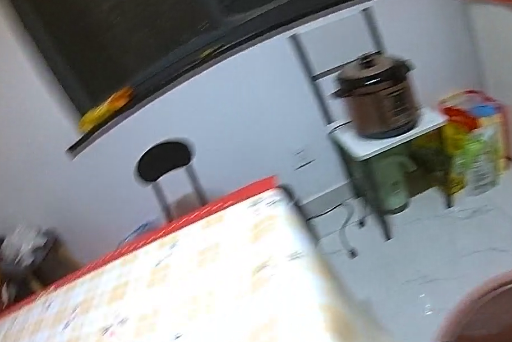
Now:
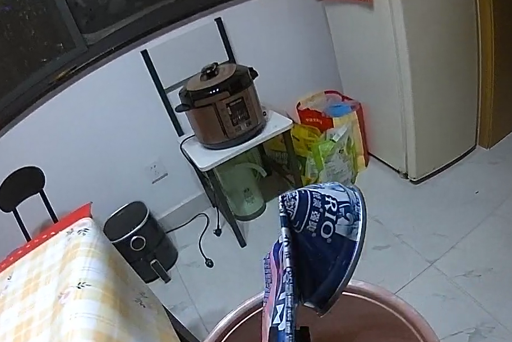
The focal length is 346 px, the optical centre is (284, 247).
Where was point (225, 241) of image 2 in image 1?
[368, 233]
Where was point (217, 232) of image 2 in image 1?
[360, 223]
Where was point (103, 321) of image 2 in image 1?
[330, 296]
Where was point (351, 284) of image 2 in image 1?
out of view
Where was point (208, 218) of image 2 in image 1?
[351, 208]
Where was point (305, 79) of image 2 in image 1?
[446, 77]
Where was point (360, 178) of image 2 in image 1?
[501, 181]
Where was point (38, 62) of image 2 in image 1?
[178, 40]
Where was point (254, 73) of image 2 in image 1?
[410, 67]
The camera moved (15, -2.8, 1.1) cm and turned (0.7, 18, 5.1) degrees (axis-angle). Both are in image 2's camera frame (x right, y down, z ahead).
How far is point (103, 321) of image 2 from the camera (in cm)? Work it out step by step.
In image 1: (330, 296)
Lens distortion: too large to triangulate
Depth by eye: about 36.3 cm
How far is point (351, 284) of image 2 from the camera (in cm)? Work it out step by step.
In image 1: out of view, so can't triangulate
Depth by eye: about 35.7 cm
